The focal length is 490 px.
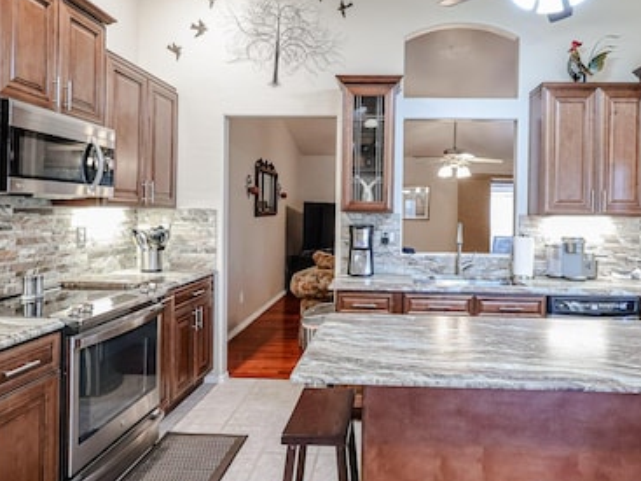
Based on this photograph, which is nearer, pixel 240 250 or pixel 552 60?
pixel 552 60

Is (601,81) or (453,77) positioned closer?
(601,81)

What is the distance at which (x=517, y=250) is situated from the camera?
360cm

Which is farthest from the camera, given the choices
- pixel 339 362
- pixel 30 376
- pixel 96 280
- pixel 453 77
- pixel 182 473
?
pixel 453 77

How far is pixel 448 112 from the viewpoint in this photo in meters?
3.76

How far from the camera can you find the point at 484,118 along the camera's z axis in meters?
3.76

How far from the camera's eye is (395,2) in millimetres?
3816

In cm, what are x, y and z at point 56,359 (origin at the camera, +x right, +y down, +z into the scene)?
(-113, 51, 231)

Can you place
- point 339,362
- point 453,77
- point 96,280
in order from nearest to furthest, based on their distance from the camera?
point 339,362 → point 96,280 → point 453,77

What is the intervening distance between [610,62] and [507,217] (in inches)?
60.8

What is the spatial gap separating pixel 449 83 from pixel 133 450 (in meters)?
4.49

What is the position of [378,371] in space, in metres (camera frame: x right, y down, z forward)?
(0.18, 0.39, 1.49)

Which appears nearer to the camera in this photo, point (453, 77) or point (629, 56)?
point (629, 56)

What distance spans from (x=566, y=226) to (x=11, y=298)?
3770 millimetres

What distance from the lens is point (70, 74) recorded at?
275 centimetres

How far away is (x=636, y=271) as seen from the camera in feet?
11.5

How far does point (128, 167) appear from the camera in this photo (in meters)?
3.47

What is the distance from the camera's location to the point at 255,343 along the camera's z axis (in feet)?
17.7

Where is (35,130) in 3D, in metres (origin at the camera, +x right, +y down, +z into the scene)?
(-1.31, -0.52, 2.42)

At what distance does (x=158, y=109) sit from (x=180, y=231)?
3.33 feet

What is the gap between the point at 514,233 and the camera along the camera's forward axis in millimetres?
3851

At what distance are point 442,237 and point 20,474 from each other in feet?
12.5

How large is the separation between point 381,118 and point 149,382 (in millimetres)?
2355
